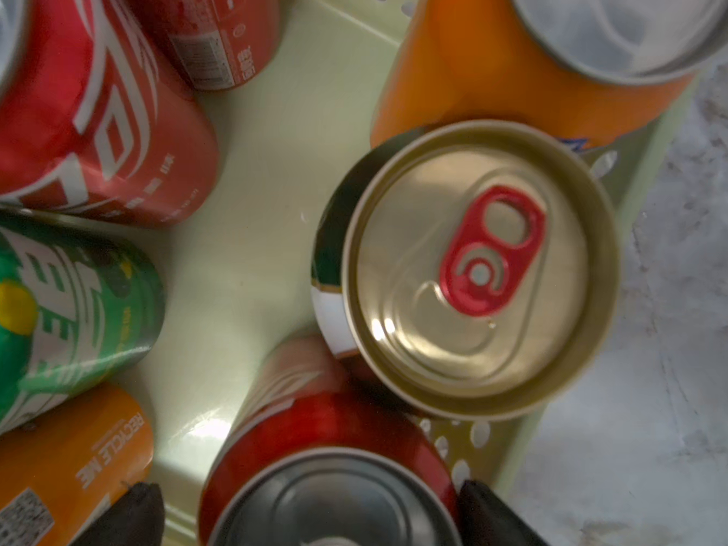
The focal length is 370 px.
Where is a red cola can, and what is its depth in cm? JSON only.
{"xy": [330, 537], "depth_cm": 7.5}
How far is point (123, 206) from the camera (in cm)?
12.4
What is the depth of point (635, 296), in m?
0.19
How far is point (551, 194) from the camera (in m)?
0.07
